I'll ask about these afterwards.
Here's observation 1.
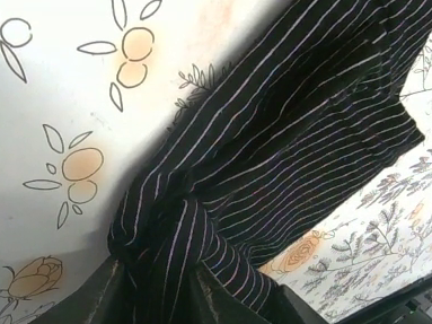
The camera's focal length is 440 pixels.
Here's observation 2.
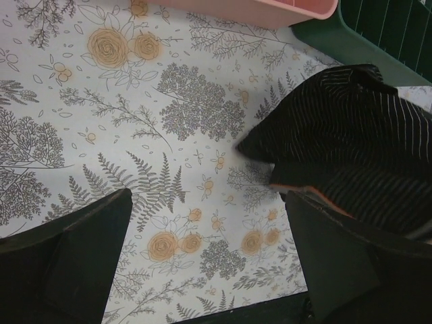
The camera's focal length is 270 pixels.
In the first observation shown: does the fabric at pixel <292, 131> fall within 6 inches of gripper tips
yes
